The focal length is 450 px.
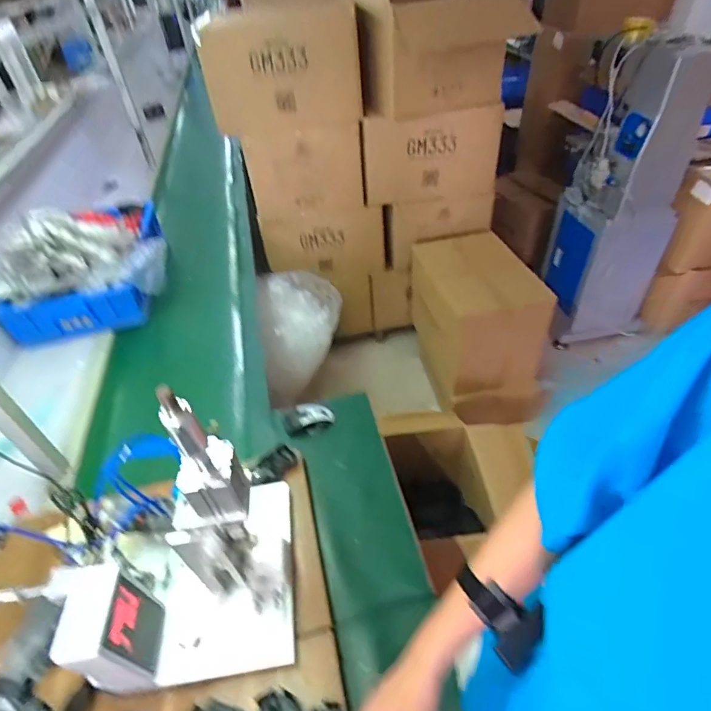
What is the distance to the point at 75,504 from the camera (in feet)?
2.400

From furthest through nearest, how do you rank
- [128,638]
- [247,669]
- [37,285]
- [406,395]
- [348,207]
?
[406,395]
[348,207]
[37,285]
[247,669]
[128,638]

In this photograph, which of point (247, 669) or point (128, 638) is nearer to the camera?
point (128, 638)

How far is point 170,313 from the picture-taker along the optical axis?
1996mm

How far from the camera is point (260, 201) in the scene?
1.795 m

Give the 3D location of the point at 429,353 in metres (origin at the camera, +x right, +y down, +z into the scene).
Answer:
(0.318, -0.008, 1.917)

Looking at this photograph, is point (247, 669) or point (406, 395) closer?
point (247, 669)

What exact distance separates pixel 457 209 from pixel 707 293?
1.462m

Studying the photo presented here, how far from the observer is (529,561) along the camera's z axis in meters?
0.456

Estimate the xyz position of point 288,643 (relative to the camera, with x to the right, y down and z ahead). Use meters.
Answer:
(-0.105, 0.448, 0.701)

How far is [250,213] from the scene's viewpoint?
184.6cm

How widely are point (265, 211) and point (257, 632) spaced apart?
1523mm

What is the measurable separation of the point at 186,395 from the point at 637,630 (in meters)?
1.943

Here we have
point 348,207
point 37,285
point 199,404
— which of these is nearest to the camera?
point 37,285

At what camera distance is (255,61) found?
4.549ft

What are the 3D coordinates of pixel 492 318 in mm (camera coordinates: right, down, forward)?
(504, -136, 1648)

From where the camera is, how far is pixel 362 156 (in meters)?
1.677

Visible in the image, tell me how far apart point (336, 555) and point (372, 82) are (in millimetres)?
1545

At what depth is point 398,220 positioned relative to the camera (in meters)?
1.858

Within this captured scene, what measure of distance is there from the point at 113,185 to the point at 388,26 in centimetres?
158.3

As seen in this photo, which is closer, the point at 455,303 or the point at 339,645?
the point at 339,645

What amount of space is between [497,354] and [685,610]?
1508 mm

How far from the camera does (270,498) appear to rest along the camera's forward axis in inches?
33.93
